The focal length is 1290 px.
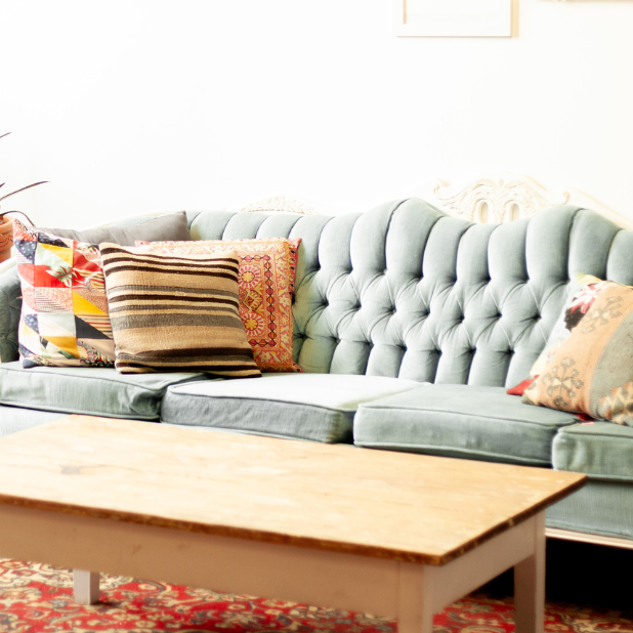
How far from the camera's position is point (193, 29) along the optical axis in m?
4.25

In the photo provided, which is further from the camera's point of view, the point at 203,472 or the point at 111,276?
the point at 111,276

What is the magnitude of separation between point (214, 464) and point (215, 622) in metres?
0.47

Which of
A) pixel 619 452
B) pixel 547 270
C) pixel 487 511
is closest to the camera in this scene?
pixel 487 511

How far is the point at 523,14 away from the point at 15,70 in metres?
1.83

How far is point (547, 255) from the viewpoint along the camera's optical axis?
3.52m

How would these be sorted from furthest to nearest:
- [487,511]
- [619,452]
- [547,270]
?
1. [547,270]
2. [619,452]
3. [487,511]

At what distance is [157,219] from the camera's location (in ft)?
13.4

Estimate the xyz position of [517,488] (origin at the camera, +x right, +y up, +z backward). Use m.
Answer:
(0.39, -0.33, -2.53)

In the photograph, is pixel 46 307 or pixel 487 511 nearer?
pixel 487 511

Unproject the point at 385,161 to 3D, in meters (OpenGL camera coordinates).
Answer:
(0.22, 0.49, -4.02)

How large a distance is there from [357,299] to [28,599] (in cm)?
128

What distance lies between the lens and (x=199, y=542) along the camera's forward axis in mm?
2415

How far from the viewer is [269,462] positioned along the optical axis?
2.72m

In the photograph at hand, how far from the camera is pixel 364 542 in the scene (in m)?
2.19

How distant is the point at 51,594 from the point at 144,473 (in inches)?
26.5

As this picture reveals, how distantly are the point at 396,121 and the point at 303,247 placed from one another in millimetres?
493

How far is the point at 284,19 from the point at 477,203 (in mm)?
894

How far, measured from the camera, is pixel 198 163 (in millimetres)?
4316

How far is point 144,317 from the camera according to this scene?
3596 mm

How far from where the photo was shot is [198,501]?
95.8 inches

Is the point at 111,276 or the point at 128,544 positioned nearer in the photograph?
the point at 128,544

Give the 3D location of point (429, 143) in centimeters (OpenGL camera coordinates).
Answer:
(35, 53, -395)
